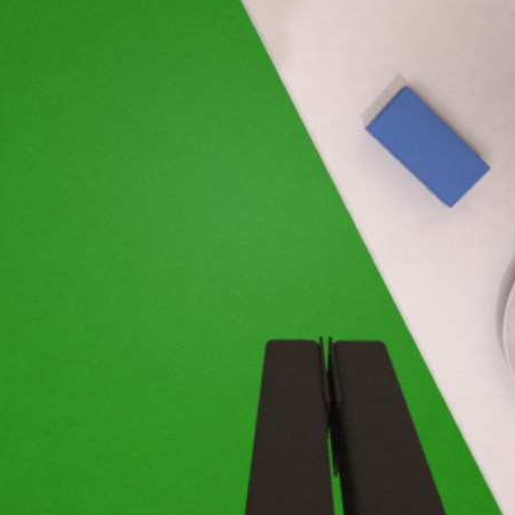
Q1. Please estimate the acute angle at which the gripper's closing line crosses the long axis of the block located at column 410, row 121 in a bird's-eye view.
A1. about 41 deg

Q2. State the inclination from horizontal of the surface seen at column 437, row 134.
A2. about 0 deg

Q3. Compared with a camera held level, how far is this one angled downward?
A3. about 75 deg

